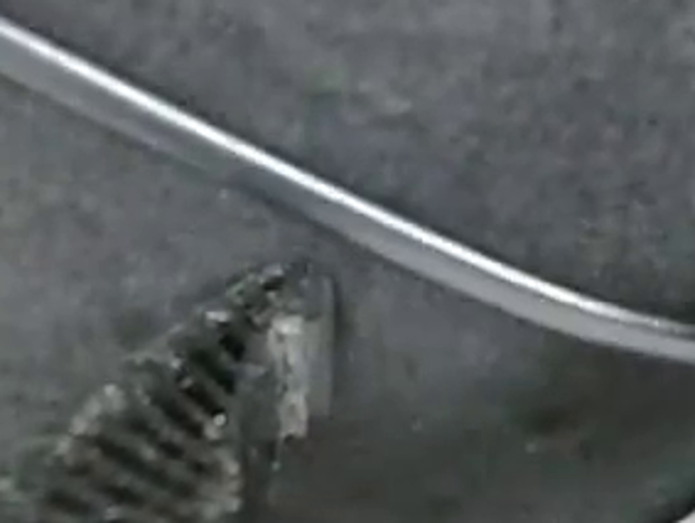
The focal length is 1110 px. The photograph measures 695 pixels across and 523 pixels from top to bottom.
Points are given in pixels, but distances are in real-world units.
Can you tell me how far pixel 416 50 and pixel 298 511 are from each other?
63 millimetres

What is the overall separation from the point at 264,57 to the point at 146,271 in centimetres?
2.9

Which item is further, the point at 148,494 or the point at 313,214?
the point at 313,214

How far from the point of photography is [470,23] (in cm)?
11.2

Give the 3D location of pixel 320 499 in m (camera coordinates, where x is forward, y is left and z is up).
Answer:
(0.144, 0.003, -0.029)

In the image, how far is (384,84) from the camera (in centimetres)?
11.5

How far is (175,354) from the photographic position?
0.361 ft

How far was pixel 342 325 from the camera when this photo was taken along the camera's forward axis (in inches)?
5.15

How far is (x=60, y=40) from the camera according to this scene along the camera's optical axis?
11.0cm

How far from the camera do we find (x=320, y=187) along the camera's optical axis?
0.392ft

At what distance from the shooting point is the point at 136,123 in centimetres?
11.5

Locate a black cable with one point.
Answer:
(303, 200)

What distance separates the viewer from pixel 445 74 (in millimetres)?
115

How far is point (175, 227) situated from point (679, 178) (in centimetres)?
5.6

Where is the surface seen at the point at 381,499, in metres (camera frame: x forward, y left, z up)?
(0.144, -0.004, -0.030)

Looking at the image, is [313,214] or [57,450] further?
[313,214]

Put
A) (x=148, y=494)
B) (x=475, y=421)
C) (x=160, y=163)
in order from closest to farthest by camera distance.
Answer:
(x=148, y=494) < (x=160, y=163) < (x=475, y=421)

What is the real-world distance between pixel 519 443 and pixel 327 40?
2.29 inches
